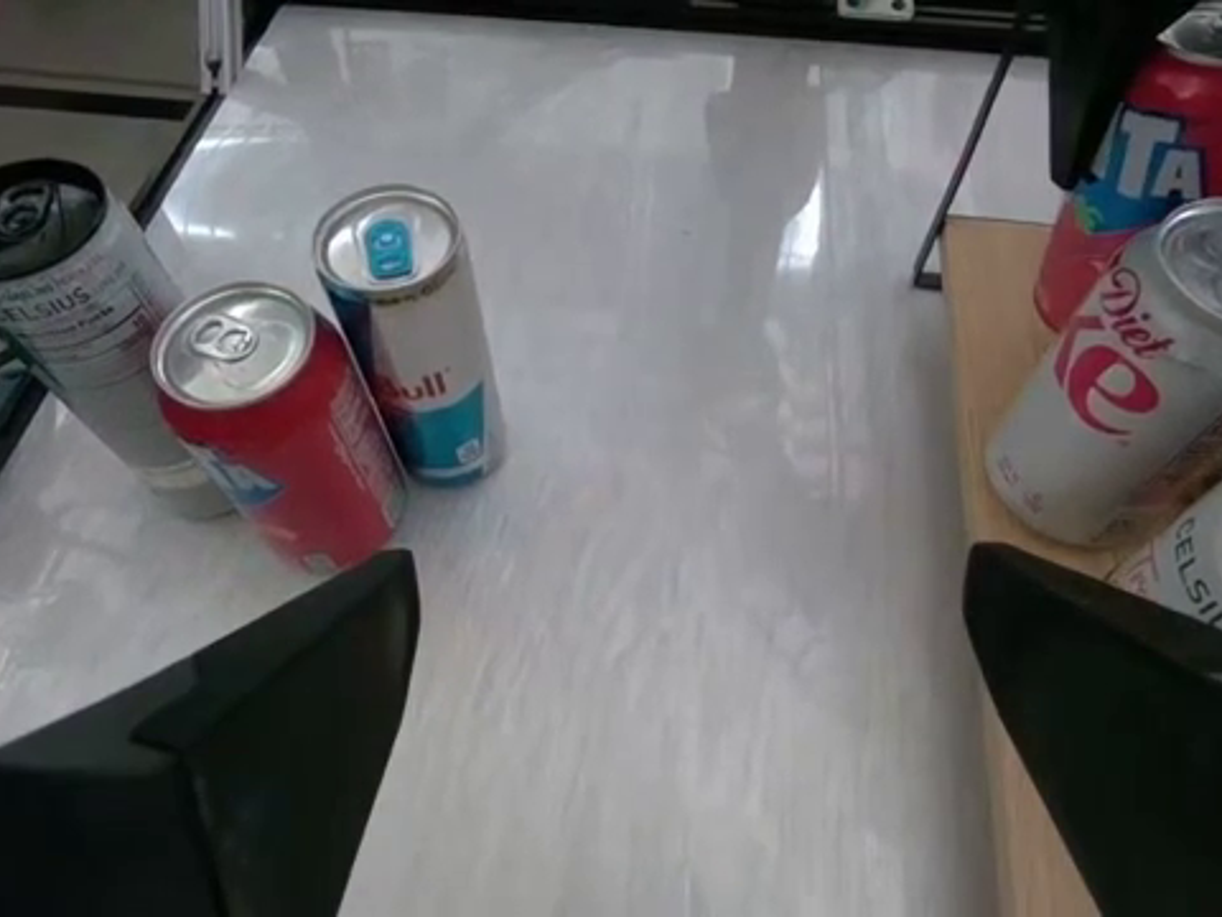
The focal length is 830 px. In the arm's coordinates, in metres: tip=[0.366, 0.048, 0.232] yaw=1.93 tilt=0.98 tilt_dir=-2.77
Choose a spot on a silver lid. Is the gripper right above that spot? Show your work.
Silver lid: at (235, 340)
Spot straight below the gripper: (654, 880)
Offset right in the picture ≈ -0.136 m
Offset up in the picture ≈ 0.140 m
Picture right, in the arm's axes = (cos(yaw), sin(yaw)) = (cos(1.93), sin(1.93)) = (-0.352, 0.936)
Picture up, in the arm's axes = (-sin(yaw), cos(yaw)) = (-0.936, -0.352)
Move = offset right × picture right + offset up × picture up = -0.136 × (-0.352, 0.936) + 0.140 × (-0.936, -0.352) = (-0.083, -0.177) m
New position = tip + move = (0.366, 0.048) + (-0.083, -0.177) = (0.283, -0.129) m
Distance to move = √((-0.083)² + (-0.177)²) = 0.195 m
Lined up (within 0.02 m)? 0.195 ≥ 0.02, so no
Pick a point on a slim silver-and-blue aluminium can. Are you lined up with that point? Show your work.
Slim silver-and-blue aluminium can: at (393, 253)
Spot straight below the gripper: (654, 880)
Offset right in the picture ≈ -0.085 m
Offset up in the picture ≈ 0.168 m
Picture right, in the arm's axes = (cos(yaw), sin(yaw)) = (cos(1.93), sin(1.93)) = (-0.352, 0.936)
Picture up, in the arm's axes = (-sin(yaw), cos(yaw)) = (-0.936, -0.352)
Move = offset right × picture right + offset up × picture up = -0.085 × (-0.352, 0.936) + 0.168 × (-0.936, -0.352) = (-0.127, -0.139) m
New position = tip + move = (0.366, 0.048) + (-0.127, -0.139) = (0.239, -0.091) m
Distance to move = √((-0.127)² + (-0.139)²) = 0.188 m
Lined up (within 0.02 m)? 0.188 ≥ 0.02, so no
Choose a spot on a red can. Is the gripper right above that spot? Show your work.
Red can: at (263, 390)
Spot straight below the gripper: (654, 880)
Offset right in the picture ≈ -0.123 m
Offset up in the picture ≈ 0.120 m
Picture right, in the arm's axes = (cos(yaw), sin(yaw)) = (cos(1.93), sin(1.93)) = (-0.352, 0.936)
Picture up, in the arm's axes = (-sin(yaw), cos(yaw)) = (-0.936, -0.352)
Move = offset right × picture right + offset up × picture up = -0.123 × (-0.352, 0.936) + 0.120 × (-0.936, -0.352) = (-0.069, -0.157) m
New position = tip + move = (0.366, 0.048) + (-0.069, -0.157) = (0.297, -0.109) m
Distance to move = √((-0.069)² + (-0.157)²) = 0.171 m
Lined up (within 0.02 m)? 0.171 ≥ 0.02, so no
